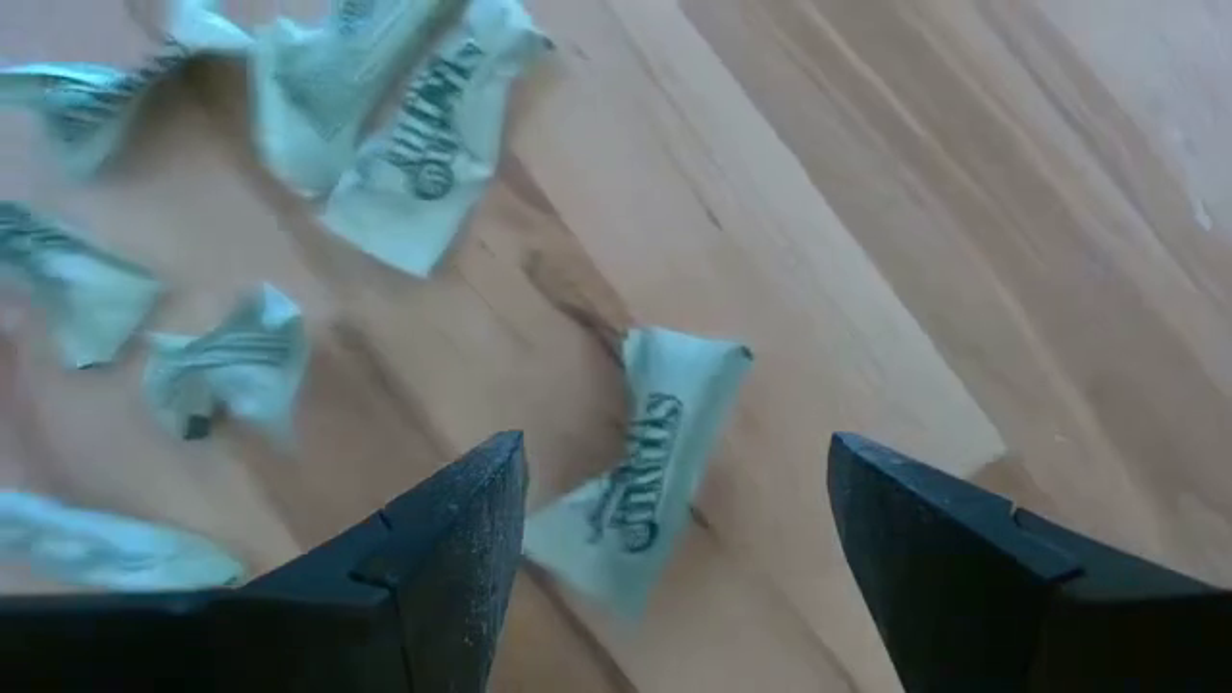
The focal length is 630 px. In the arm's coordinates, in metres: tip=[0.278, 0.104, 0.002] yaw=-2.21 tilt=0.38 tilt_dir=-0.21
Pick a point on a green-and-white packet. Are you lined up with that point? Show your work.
Green-and-white packet: pixel (636, 472)
Going straight down, the gripper lands at: (692, 449)
Error right in the image ≈ -0.010 m
Error up in the image ≈ -0.005 m
Image right, in the arm's axes = (cos(yaw), sin(yaw)) = (cos(-2.21), sin(-2.21)) = (-0.597, -0.803)
Image up, in the arm's axes = (-sin(yaw), cos(yaw)) = (0.803, -0.597)
Move = error right × image right + error up × image up = -0.010 × (-0.597, -0.803) + (-0.005) × (0.803, -0.597) = (0.002, 0.011) m
New position = tip + move = (0.278, 0.104) + (0.002, 0.011) = (0.280, 0.115) m
Distance to move = √(0.002² + 0.011²) = 0.011 m
Lined up (within 0.02 m)? 0.011 < 0.02, so yes
